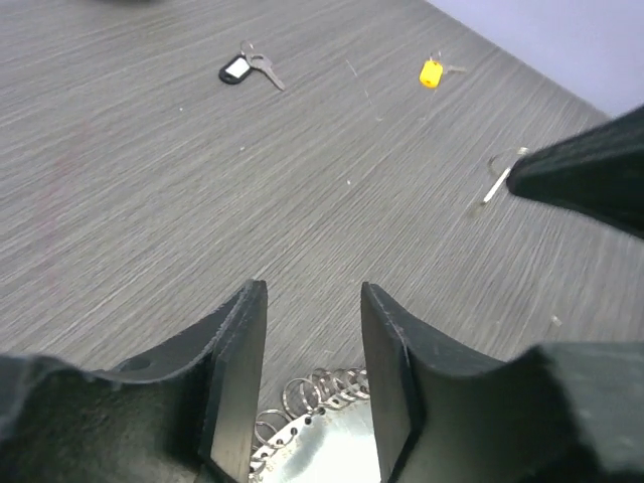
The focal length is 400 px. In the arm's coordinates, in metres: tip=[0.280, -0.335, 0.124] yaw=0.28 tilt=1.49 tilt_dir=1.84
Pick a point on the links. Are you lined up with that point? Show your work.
Links: at (320, 390)
Going straight down, the gripper lands at: (275, 373)
Error right in the image ≈ 0.028 m
Error up in the image ≈ -0.008 m
Image right, in the arm's axes = (cos(yaw), sin(yaw)) = (cos(0.28), sin(0.28)) = (0.961, 0.276)
Image up, in the arm's axes = (-sin(yaw), cos(yaw)) = (-0.276, 0.961)
Move = error right × image right + error up × image up = 0.028 × (0.961, 0.276) + (-0.008) × (-0.276, 0.961) = (0.029, 0.000) m
Goal = tip + move = (0.280, -0.335) + (0.029, 0.000) = (0.309, -0.335) m
Length of the move = √(0.029² + 0.000²) = 0.029 m
Lined up (within 0.02 m)? 0.029 ≥ 0.02, so no
